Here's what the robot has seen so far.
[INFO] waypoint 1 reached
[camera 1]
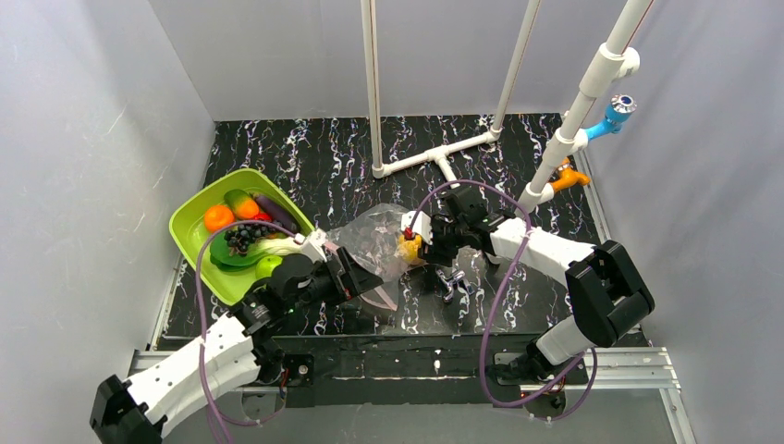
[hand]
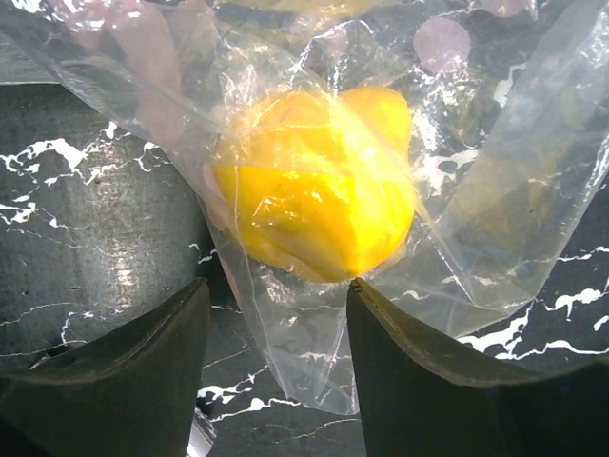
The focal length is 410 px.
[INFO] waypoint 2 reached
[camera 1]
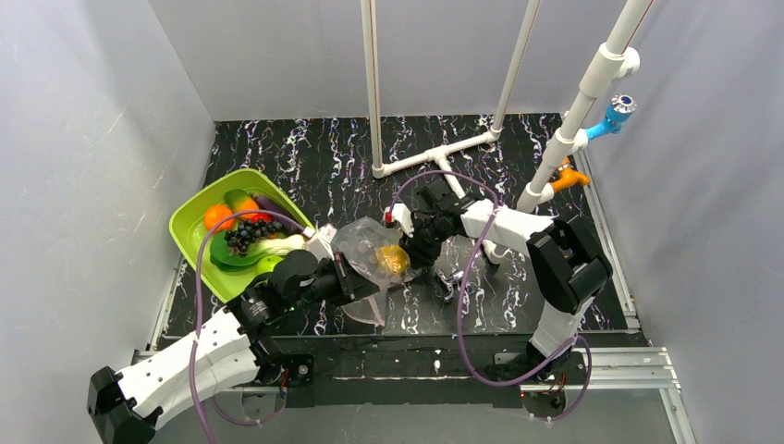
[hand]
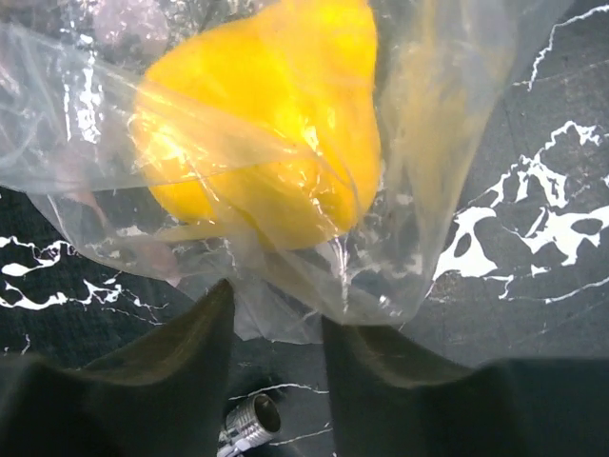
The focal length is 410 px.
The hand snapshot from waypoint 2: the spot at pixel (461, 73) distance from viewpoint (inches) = 6
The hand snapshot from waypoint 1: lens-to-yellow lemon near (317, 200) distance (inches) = 5
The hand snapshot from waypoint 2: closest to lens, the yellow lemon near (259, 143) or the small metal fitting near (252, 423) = yellow lemon
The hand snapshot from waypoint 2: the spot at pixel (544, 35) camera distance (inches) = 6
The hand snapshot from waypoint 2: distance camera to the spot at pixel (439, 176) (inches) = 6
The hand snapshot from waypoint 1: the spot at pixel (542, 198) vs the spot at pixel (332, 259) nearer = spot at pixel (332, 259)
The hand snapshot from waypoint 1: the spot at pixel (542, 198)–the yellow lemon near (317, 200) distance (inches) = 6
